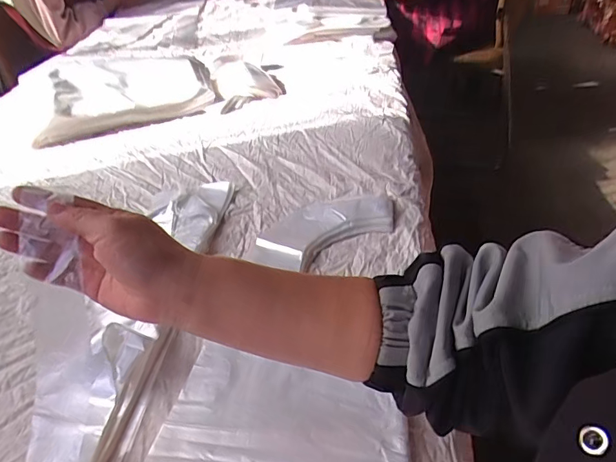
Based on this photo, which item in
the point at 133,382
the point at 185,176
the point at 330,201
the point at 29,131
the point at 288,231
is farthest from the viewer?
the point at 29,131

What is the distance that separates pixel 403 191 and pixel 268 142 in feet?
0.90

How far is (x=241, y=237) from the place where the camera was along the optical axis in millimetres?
618

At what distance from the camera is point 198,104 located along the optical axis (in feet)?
2.97

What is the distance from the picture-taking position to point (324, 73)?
101.2 cm

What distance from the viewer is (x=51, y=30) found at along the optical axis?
1.57 meters

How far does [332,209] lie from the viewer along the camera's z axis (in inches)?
24.35

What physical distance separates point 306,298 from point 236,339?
0.06 metres

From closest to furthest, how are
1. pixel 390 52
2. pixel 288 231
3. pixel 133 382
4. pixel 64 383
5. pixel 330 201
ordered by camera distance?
pixel 64 383 < pixel 133 382 < pixel 288 231 < pixel 330 201 < pixel 390 52

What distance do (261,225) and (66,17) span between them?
4.558 ft

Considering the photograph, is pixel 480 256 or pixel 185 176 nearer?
pixel 480 256

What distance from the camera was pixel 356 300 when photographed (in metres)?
0.30

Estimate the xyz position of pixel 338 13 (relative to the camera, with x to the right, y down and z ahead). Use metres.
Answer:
(0.085, -0.599, 1.244)

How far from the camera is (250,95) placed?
934 millimetres

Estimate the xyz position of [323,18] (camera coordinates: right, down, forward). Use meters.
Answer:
(0.041, -0.573, 1.214)

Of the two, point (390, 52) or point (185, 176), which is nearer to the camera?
point (185, 176)

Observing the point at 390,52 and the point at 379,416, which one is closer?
the point at 379,416

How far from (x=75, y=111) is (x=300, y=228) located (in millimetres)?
567

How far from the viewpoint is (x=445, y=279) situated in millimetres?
301

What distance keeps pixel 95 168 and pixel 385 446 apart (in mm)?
670

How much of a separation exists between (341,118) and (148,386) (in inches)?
22.76

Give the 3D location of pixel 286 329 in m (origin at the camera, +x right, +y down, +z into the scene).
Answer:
(-0.014, 0.065, 0.298)

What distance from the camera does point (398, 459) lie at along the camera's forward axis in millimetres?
366
